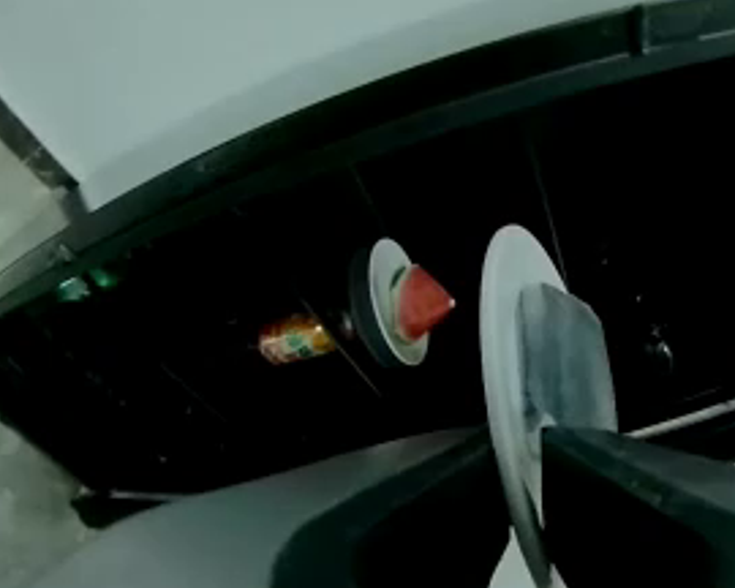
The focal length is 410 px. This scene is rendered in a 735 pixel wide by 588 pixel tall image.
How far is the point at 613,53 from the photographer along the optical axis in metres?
0.14

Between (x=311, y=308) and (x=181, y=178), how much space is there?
338 millimetres

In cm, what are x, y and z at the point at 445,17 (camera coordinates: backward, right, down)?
(-40.5, 7.0, -31.5)

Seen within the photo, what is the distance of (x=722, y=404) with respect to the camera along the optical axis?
288 millimetres

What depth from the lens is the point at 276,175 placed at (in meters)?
0.21

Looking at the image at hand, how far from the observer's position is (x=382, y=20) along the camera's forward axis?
16.59 inches

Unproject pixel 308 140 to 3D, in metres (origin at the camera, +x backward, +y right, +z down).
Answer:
(-0.201, -0.031, -0.074)

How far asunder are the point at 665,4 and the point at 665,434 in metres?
0.36

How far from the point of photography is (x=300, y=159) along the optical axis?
8.09 inches

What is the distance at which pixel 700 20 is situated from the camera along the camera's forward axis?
0.12 m

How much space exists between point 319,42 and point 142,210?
1.059 ft

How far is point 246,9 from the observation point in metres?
0.44

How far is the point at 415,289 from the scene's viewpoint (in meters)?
0.47

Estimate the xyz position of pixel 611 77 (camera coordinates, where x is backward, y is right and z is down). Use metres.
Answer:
(-0.146, 0.105, -0.099)

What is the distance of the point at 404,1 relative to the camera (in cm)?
40.1
